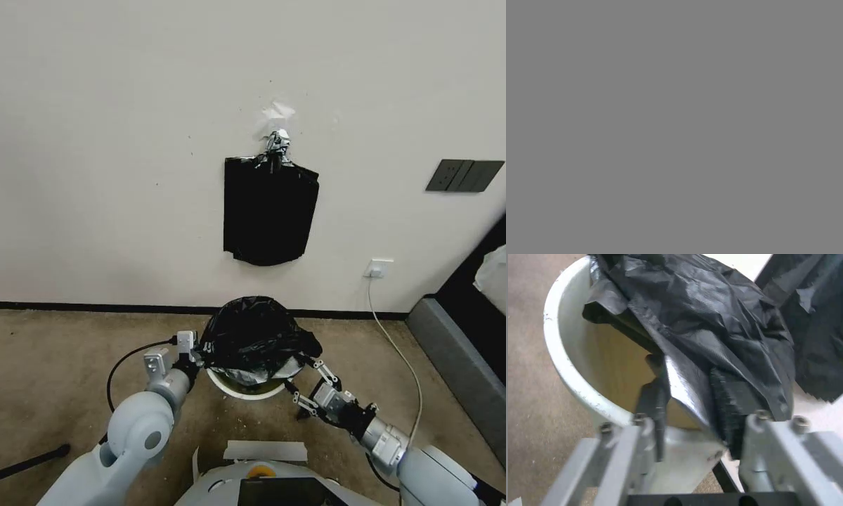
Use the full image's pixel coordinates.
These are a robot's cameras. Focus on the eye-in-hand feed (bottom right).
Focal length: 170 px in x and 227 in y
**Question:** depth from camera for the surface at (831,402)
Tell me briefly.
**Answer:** Looks like 40.9 cm.

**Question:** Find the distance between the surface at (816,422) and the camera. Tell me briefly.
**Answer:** About 43.3 cm from the camera.

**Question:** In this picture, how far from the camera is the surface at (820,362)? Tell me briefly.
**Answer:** Roughly 39.2 cm from the viewpoint.

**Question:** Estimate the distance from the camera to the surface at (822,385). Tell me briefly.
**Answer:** Maybe 40.3 cm.

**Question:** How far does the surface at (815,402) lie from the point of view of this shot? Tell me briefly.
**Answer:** 43.2 cm.

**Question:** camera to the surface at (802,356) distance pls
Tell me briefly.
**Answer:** Close to 40.6 cm.

